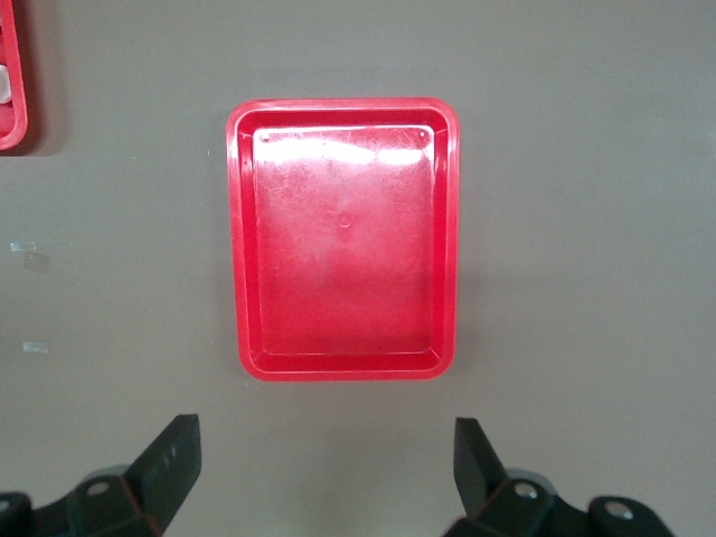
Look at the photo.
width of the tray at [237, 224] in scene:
26.8 cm.
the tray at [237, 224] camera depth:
50.7 cm.
